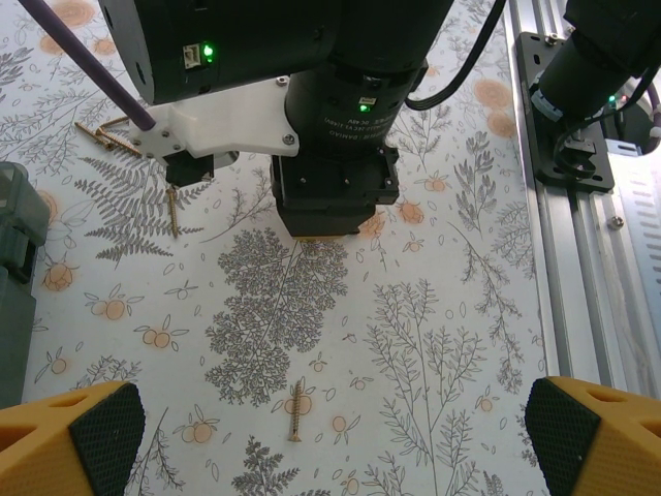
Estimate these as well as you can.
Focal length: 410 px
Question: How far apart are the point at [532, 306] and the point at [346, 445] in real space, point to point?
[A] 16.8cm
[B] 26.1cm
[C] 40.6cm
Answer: A

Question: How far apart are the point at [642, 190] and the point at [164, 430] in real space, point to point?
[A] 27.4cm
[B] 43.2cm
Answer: B

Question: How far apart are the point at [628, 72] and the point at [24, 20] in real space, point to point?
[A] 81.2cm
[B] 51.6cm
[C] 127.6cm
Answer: B

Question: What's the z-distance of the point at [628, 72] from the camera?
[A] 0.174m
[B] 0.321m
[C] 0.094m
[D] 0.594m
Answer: B

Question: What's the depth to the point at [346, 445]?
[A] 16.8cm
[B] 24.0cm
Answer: B

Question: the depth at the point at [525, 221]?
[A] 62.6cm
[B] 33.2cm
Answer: B

